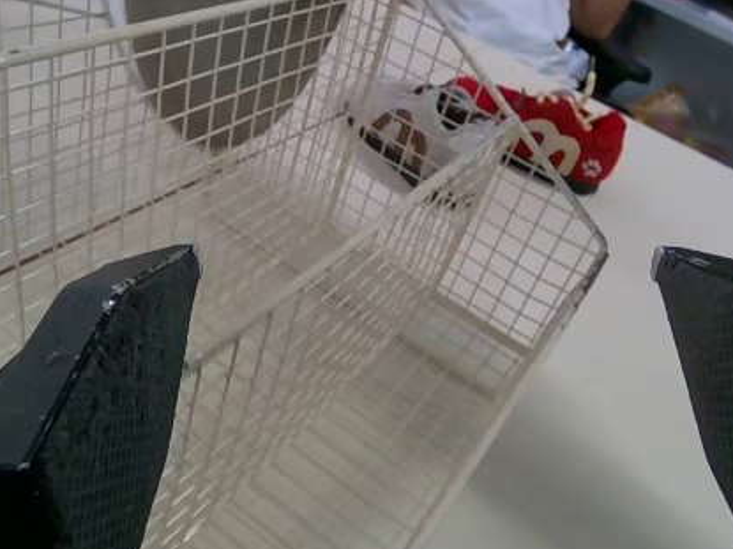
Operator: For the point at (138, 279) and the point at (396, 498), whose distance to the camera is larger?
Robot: the point at (396, 498)
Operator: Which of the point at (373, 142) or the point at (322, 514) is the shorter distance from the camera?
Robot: the point at (322, 514)
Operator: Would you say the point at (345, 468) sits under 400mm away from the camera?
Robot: yes
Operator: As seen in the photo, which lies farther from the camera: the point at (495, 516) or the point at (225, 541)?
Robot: the point at (495, 516)
